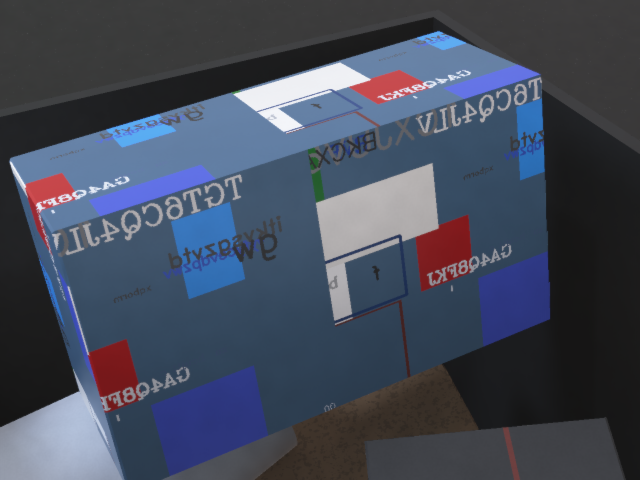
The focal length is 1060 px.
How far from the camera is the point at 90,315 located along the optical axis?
12.26 inches

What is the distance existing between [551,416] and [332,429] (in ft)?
0.387

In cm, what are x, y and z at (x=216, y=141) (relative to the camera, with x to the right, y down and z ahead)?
(-3.3, -3.1, 33.7)

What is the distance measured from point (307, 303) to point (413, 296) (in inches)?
1.59

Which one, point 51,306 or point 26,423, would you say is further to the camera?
point 51,306

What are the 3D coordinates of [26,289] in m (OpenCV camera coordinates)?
(-0.131, 0.022, 0.473)

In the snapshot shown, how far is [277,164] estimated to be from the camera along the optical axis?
12.56 inches

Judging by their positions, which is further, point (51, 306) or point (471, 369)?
point (471, 369)

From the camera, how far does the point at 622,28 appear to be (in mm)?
3228

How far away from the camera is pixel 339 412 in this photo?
449 mm

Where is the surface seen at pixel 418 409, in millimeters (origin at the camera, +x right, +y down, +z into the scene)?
(41, 71, 442)

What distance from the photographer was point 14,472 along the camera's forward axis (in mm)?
378

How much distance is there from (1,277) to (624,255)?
10.35 inches

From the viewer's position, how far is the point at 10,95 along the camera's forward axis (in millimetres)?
2966

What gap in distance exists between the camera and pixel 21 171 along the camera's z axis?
0.337 m

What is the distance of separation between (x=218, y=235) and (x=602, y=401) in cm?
21.6

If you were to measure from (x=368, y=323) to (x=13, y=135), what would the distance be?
0.175 m

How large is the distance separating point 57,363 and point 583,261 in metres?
0.246

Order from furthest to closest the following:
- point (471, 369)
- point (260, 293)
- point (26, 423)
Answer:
point (471, 369) → point (26, 423) → point (260, 293)

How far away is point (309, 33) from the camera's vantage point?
325.9 cm

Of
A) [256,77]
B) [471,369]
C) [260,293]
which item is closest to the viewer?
[260,293]

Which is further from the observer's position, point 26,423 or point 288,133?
point 26,423

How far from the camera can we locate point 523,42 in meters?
3.164
